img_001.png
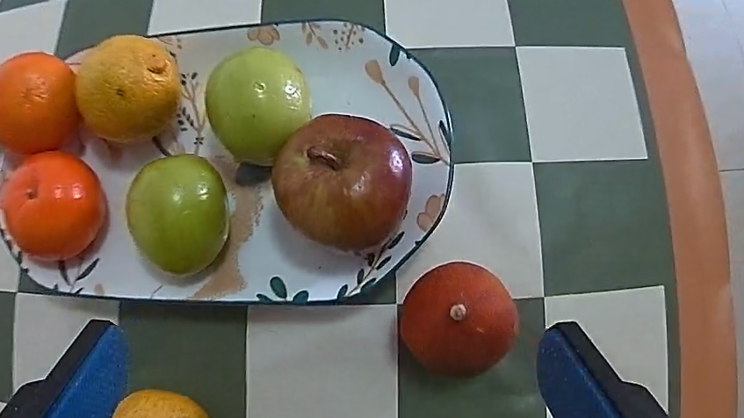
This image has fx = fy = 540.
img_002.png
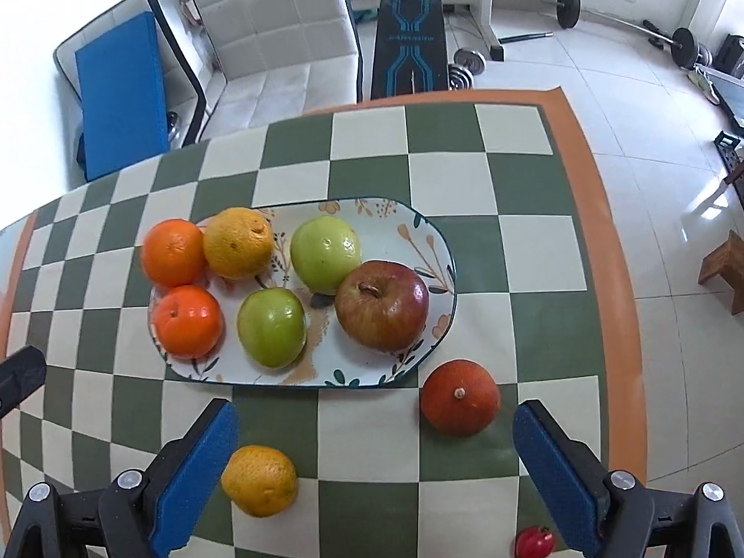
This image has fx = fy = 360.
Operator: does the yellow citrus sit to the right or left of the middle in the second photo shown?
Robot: left
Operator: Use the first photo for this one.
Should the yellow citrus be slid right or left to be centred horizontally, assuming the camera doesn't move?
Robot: right
